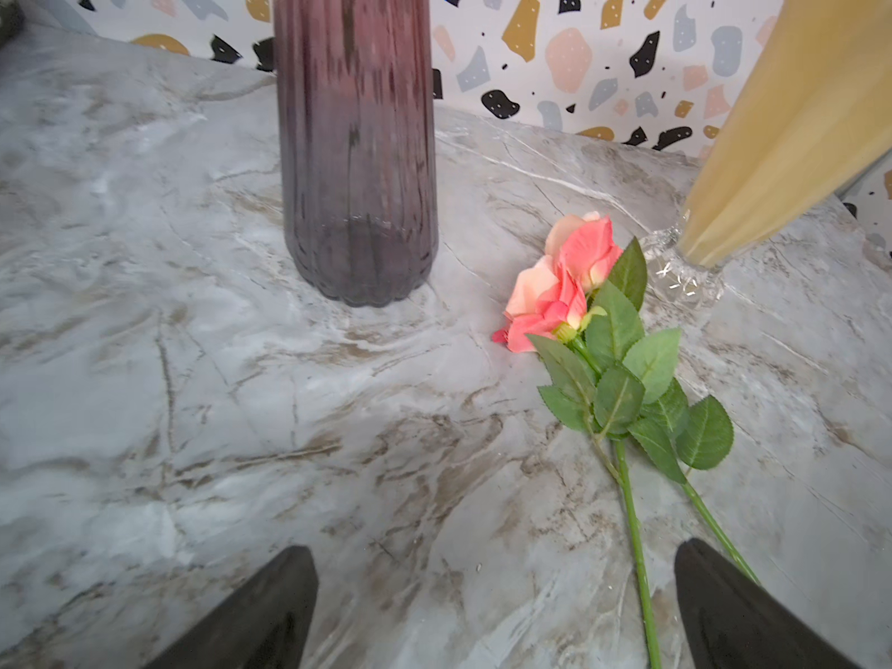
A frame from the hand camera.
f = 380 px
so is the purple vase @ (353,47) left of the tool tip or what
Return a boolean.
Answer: true
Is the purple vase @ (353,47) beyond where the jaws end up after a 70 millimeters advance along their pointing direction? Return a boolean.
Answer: true
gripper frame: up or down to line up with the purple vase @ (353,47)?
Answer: up
